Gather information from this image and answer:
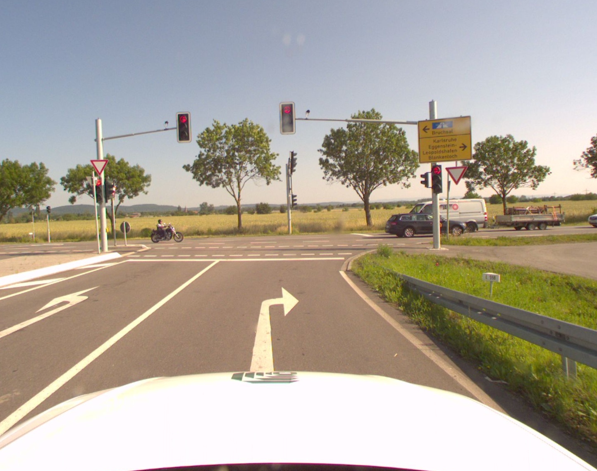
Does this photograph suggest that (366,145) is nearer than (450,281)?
No

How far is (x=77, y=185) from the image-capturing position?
4026 centimetres

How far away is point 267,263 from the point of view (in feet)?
42.4

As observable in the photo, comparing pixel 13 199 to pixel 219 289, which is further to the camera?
pixel 13 199

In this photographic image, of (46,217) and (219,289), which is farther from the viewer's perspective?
(46,217)

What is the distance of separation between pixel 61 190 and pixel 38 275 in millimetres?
35943

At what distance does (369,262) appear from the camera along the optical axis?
11.6 meters

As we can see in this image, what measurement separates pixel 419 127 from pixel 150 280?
12.6 metres

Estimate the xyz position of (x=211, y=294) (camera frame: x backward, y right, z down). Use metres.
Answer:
(-7.73, -1.73, 1.13)

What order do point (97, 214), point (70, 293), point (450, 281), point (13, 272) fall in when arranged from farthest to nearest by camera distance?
point (97, 214) > point (13, 272) > point (450, 281) > point (70, 293)

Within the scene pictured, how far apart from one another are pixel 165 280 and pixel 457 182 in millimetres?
12489

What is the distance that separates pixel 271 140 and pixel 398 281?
1474 inches

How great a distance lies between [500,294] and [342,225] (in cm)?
3931

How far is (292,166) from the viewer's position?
29119 millimetres

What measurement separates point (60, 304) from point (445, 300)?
6.45 metres

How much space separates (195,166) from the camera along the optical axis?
41398 millimetres

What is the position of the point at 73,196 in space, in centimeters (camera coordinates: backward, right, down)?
(-4229, -2522, -426)

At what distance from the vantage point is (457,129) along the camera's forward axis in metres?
16.7

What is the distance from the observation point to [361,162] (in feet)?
145

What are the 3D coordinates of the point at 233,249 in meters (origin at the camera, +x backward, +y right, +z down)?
(-18.11, -3.06, 0.62)

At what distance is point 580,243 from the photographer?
1952 cm

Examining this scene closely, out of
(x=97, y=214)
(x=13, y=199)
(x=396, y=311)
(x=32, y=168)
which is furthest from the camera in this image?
(x=32, y=168)

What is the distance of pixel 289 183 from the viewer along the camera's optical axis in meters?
35.2
